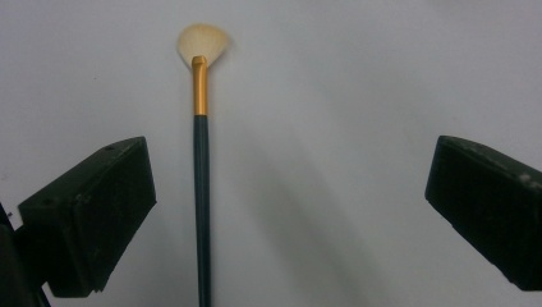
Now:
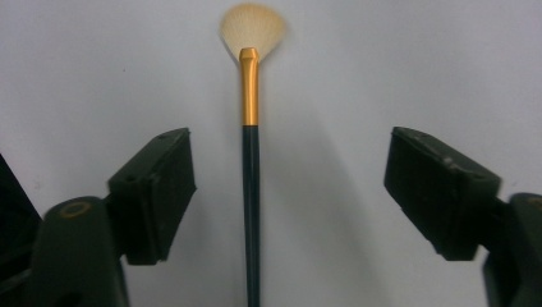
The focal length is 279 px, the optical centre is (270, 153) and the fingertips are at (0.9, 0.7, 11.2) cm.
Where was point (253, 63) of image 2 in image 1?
[203, 67]
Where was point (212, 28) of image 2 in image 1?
[170, 44]
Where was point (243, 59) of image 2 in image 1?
[194, 65]
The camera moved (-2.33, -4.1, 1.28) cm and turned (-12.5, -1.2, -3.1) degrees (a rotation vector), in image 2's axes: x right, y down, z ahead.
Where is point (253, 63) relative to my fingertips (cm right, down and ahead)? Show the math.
Same point in image 1: (203, 67)
Lens distortion: small
Without the rotation = (203, 67) rotated by (12.5, 1.2, 3.1) degrees = (210, -9)
Disparity in y = -9 − 63 = -72 px
Pixels from centre = -9 − 153 = -162 px
Depth = (focal length × move down − pixels from centre × move ahead) ÷ disparity = (279 × (-4.1) − (-162) × 1.28) ÷ (-72) = (-1143.9 − (-207.36)) ÷ (-72) = -936.54 ÷ (-72) = 13.0 cm
Right of the camera = (x − centre x) × depth ÷ focal length = (253 − 270) × 13.0 ÷ 279 = -0.8 cm
Down from the camera = (y − centre y) × depth ÷ focal length = (63 − 153) × 13.0 ÷ 279 = -4.2 cm
From the fingertips = (right, down, depth) − fingertips = (-0.8, -4.2, 13.0) − (0.9, 0.7, 11.2) = (-1.7, -4.9, 1.8) cm
Between the fingers? no
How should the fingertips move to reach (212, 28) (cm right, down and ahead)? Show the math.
Same point in image 1: (170, 44)
Lens distortion: small
Without the rotation = (170, 44) rotated by (12.5, 1.2, 3.1) degrees = (173, -39)
Disparity in y = -39 − 28 = -67 px
Pixels from centre = -39 − 153 = -192 px
Depth = (focal length × move down − pixels from centre × move ahead) ÷ disparity = (279 × (-4.1) − (-192) × 1.28) ÷ (-67) = (-1143.9 − (-245.76)) ÷ (-67) = -898.14 ÷ (-67) = 13.4 cm
Right of the camera = (x − centre x) × depth ÷ focal length = (212 − 270) × 13.4 ÷ 279 = -2.8 cm
Down from the camera = (y − centre y) × depth ÷ focal length = (28 − 153) × 13.4 ÷ 279 = -6.0 cm
From the fingertips = (right, down, depth) − fingertips = (-2.8, -6.0, 13.4) − (0.9, 0.7, 11.2) = (-3.7, -6.7, 2.2) cm
Between the fingers? no
